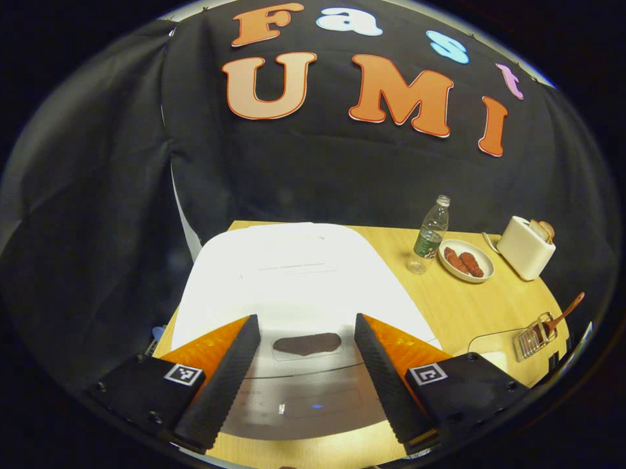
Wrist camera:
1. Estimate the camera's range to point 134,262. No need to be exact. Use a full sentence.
Seen from the camera, point 134,262 lies at a depth of 53 centimeters.
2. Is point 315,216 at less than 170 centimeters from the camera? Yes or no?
Yes.
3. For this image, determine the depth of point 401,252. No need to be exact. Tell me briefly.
The distance from the camera to point 401,252 is 53 centimeters.
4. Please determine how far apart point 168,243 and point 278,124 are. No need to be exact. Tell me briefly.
As the crow flies, point 168,243 to point 278,124 is 68 centimeters.
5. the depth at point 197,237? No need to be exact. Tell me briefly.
The camera depth at point 197,237 is 88 centimeters.
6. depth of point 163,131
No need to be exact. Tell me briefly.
The z-distance from the camera to point 163,131 is 58 centimeters.
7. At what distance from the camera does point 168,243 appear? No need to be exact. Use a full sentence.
Relative to the camera, point 168,243 sits at a depth of 72 centimeters.
